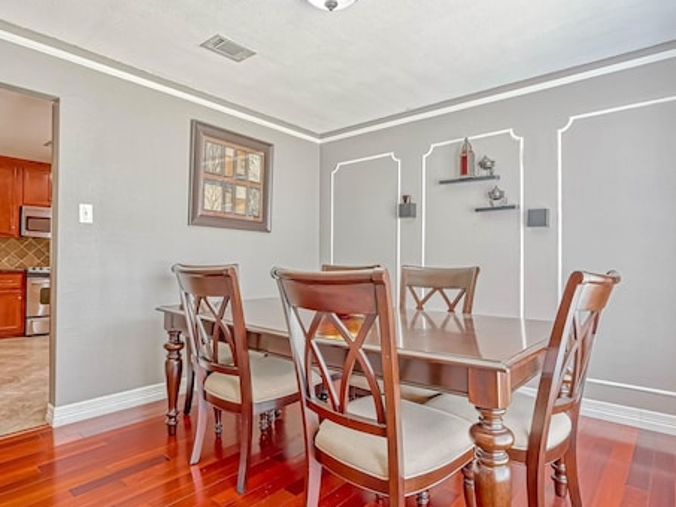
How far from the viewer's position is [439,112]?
343 cm

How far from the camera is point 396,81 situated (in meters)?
3.02

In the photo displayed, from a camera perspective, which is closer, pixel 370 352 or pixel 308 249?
pixel 370 352

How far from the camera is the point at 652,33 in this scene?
7.78 feet

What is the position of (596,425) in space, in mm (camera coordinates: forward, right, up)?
(2537, 1536, -1026)

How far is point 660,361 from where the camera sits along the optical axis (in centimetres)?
247

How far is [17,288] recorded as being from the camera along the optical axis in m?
5.22

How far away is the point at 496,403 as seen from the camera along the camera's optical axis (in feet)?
3.79

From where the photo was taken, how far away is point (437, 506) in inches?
66.8

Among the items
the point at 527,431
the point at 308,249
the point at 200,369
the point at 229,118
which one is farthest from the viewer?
the point at 308,249

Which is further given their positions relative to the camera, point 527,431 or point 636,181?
point 636,181

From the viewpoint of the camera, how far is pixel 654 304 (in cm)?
249

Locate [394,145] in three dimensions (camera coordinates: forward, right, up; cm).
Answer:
(373, 50, 96)

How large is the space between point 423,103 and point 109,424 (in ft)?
10.4

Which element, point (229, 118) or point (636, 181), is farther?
point (229, 118)

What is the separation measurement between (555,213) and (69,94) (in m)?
3.18

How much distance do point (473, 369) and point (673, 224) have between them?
205 centimetres

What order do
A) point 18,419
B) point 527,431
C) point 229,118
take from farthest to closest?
point 229,118, point 18,419, point 527,431

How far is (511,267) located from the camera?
3027 millimetres

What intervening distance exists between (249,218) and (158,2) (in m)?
1.82

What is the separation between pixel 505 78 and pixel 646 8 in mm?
895

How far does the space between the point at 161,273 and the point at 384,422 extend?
2296mm

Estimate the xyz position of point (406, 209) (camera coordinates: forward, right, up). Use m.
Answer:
(3.60, 0.58, 0.38)
